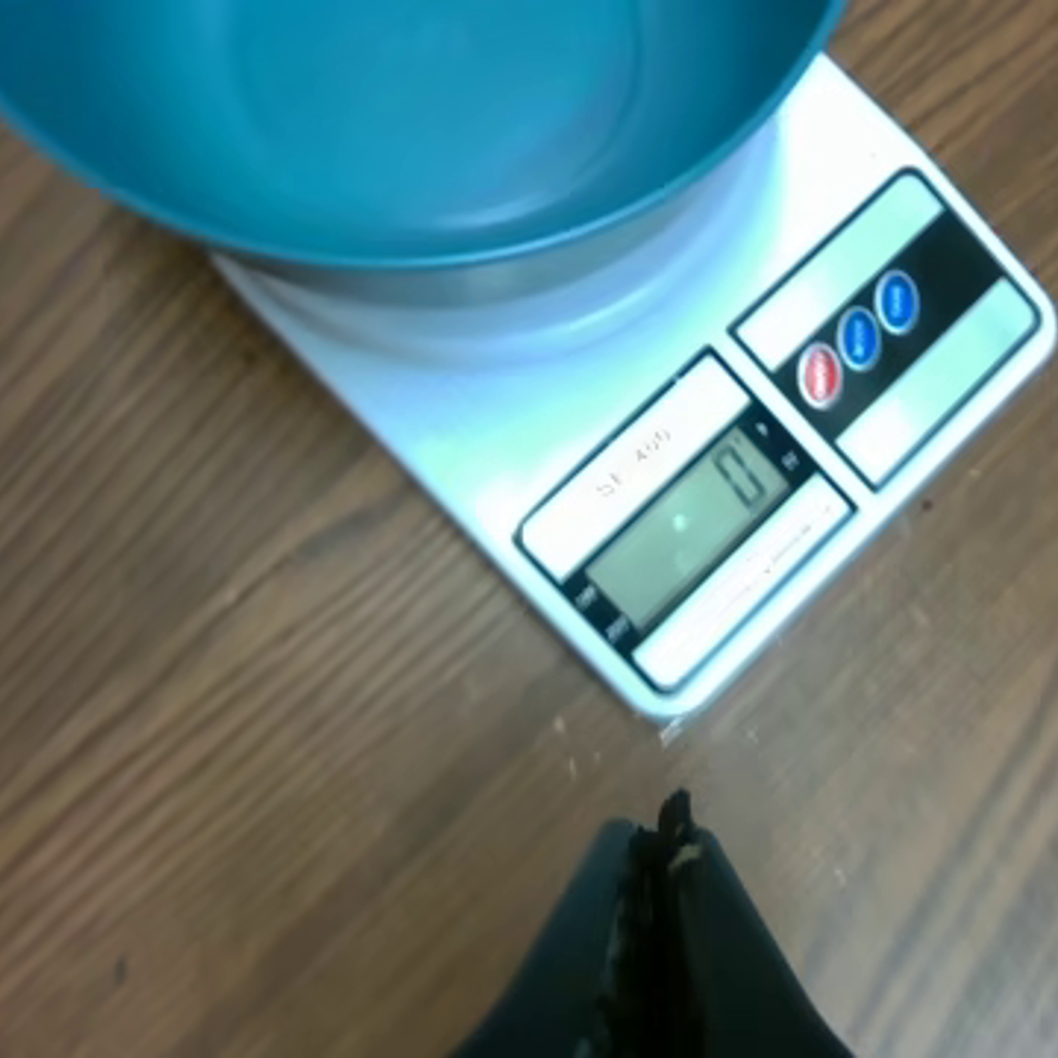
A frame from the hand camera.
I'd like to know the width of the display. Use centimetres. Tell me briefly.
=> roughly 2.1 cm
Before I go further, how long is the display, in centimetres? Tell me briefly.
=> Maybe 5.2 cm.
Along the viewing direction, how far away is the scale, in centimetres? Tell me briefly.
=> Maybe 23.3 cm.
